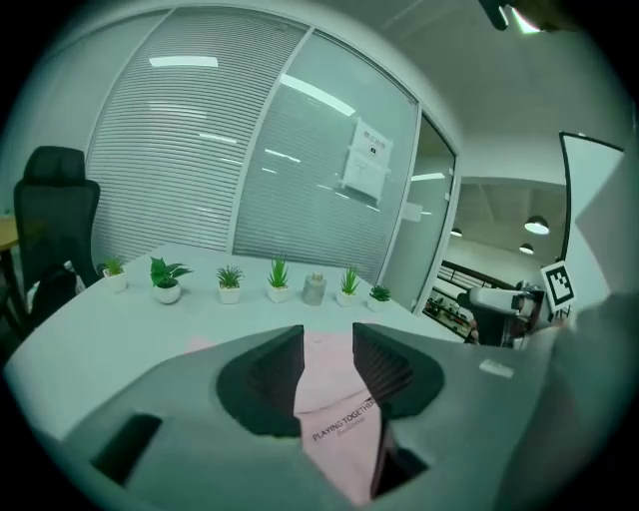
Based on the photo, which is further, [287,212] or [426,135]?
[426,135]

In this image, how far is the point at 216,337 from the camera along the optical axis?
22.2cm

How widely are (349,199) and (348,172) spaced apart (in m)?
0.167

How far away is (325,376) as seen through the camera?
0.202 metres

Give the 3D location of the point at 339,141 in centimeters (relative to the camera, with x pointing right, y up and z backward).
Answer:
(9.2, 66.7, -78.2)

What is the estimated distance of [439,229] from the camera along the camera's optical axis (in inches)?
62.03

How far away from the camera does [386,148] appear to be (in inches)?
35.86

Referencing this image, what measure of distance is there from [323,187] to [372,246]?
22.22 inches

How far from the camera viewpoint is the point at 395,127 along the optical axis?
90.4 centimetres

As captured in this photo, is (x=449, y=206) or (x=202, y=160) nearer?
(x=202, y=160)

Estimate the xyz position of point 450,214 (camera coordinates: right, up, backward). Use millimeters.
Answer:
(1551, 471, -1508)

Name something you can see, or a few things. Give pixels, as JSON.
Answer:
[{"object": "shirt", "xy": [340, 410]}]

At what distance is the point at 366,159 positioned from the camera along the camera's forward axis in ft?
2.863

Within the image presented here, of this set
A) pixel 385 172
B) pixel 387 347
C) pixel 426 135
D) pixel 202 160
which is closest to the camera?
pixel 387 347

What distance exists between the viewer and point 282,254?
0.835 metres

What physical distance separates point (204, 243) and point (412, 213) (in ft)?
5.687

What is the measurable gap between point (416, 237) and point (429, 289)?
76.9 centimetres

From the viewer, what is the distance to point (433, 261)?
1.654 metres
